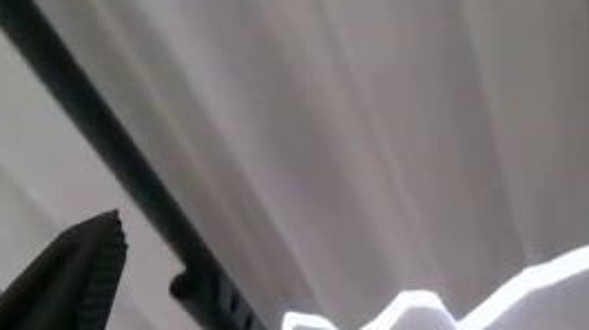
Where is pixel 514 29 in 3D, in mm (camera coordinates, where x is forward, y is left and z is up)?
(903, -276, 167)

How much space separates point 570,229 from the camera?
3.708 ft

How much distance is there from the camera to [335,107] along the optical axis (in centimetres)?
94.7

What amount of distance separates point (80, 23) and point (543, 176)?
673 mm

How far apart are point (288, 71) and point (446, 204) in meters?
0.330

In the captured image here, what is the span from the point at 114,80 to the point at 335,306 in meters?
0.532

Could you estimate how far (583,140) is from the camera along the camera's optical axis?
1029 millimetres

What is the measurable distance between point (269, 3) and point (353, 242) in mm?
417

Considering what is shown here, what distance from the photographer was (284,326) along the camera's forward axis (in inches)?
47.92

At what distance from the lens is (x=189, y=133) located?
952mm

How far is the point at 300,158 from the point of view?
99.2cm

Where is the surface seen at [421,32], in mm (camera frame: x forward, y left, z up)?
(888, -156, 160)

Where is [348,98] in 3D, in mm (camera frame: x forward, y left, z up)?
(938, -71, 84)

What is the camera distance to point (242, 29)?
86.2 cm

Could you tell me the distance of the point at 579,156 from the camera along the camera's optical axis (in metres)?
1.049

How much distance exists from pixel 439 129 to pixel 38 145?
51.4 centimetres

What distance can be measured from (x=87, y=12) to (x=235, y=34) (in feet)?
0.539

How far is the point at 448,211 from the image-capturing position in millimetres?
1070
